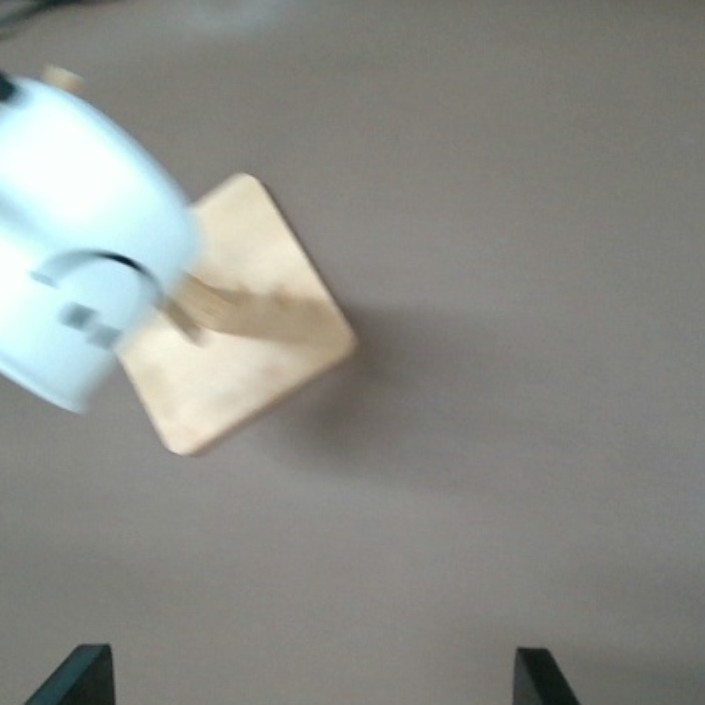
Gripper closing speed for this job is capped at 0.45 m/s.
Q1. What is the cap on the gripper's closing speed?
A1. 0.45 m/s

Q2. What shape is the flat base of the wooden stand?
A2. Square-like with rounded corners

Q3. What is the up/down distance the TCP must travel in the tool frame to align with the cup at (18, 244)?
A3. up 117 mm

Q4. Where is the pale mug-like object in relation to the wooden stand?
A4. It is hanging on the wooden stand, above part of its base.

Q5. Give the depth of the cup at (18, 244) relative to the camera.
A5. 223 mm

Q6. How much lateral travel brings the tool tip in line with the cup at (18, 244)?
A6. left 101 mm

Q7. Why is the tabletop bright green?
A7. It isn't; it's a dull greyish brown.

